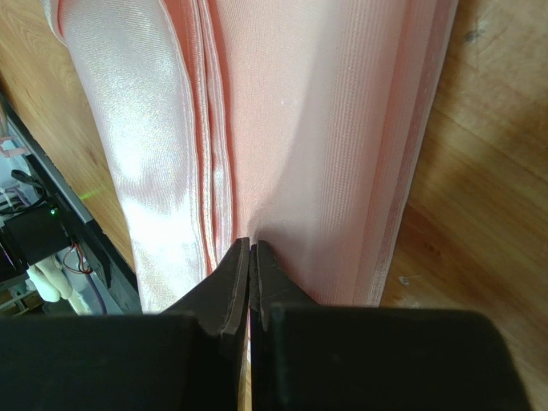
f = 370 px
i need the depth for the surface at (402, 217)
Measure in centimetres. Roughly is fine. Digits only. 10
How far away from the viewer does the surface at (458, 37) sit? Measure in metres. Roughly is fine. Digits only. 0.07
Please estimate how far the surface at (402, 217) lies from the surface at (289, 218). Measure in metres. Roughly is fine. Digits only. 0.04
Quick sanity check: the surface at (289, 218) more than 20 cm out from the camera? no
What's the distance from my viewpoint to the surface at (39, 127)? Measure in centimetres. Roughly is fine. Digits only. 36
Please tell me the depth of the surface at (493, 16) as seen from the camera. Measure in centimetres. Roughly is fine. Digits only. 6
